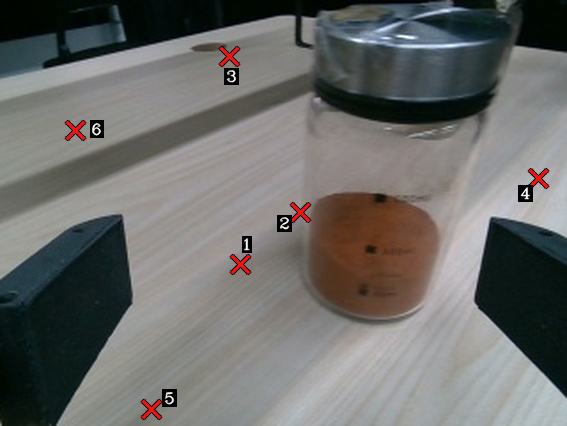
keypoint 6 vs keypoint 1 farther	Keypoint 6.
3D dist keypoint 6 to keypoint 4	436 millimeters.
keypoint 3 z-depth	633 millimeters.
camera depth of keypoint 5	161 millimeters.
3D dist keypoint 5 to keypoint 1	95 millimeters.
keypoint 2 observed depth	277 millimeters.
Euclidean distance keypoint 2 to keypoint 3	451 millimeters.
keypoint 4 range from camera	317 millimeters.
